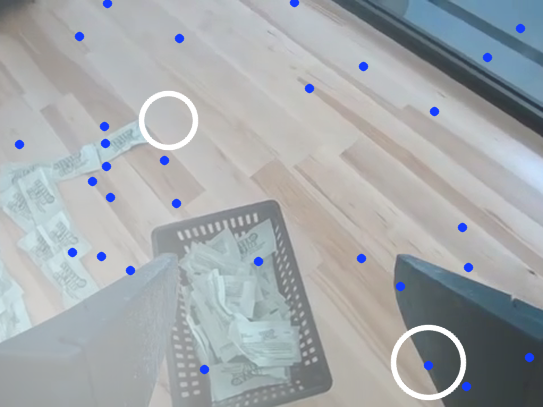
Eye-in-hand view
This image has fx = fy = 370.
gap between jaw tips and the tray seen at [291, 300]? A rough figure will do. About 199 millimeters straight-line.
